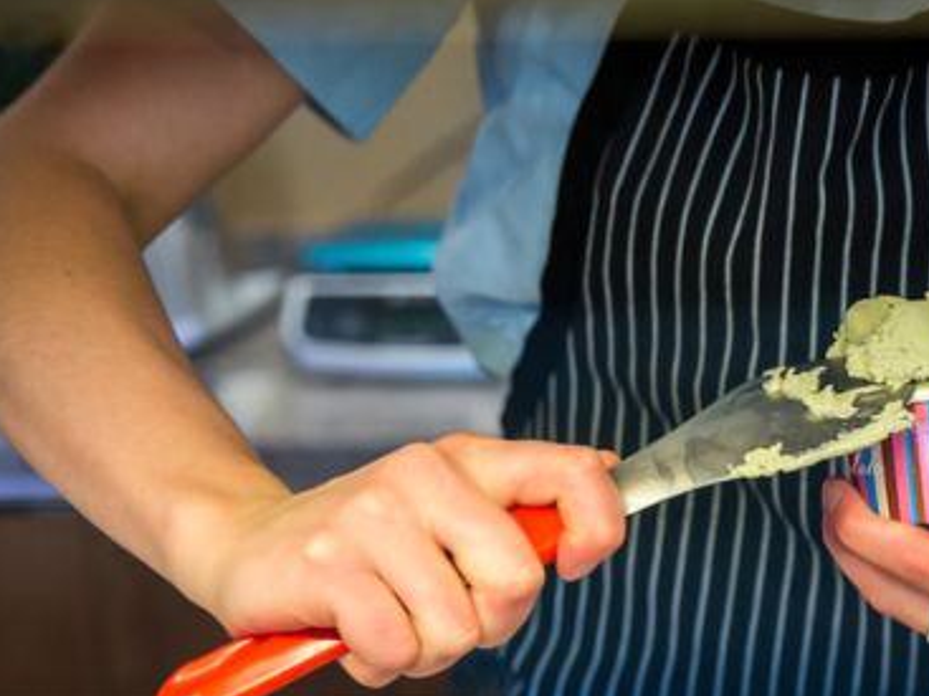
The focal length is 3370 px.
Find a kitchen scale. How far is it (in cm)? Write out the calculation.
Pixel: (373, 307)
Opposite edges: (292, 277), (479, 365)
Size in the image = sqrt((479 - 292)^2 + (365 - 277)^2) = 207 px
Actual size ≈ 14.0 cm
Distance from the camera = focal length * actual size / size in the image = 3370 * 14.0 / 207 = 227.9 cm
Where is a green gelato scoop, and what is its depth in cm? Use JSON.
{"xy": [887, 368], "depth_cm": 105.8}
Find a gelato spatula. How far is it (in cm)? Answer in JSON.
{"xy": [641, 482], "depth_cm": 104.4}
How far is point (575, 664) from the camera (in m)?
1.341
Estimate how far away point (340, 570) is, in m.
1.007
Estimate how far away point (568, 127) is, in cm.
129.6
